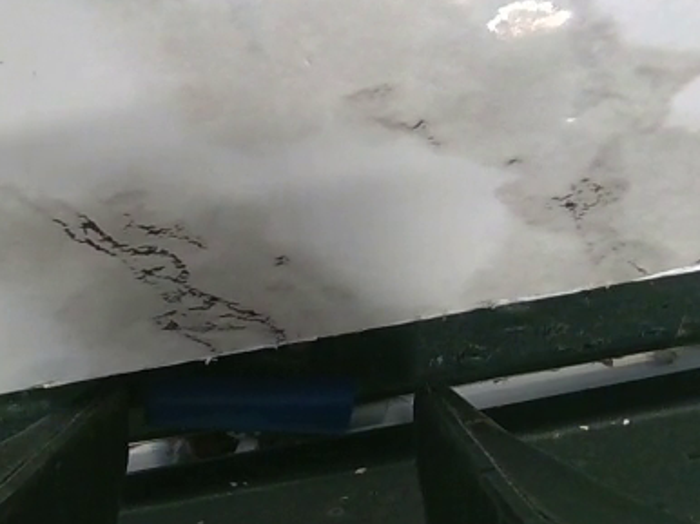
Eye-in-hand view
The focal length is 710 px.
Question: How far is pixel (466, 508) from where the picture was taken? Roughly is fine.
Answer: 10 cm

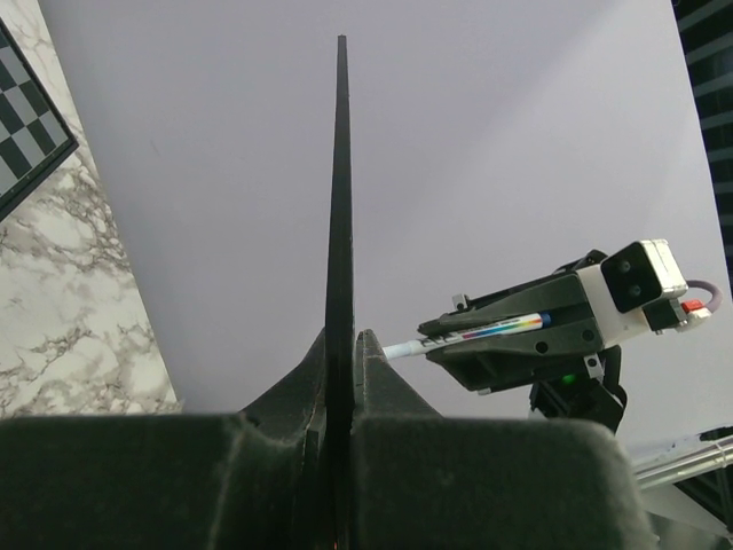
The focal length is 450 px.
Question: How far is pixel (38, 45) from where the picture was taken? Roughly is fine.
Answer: 60 cm

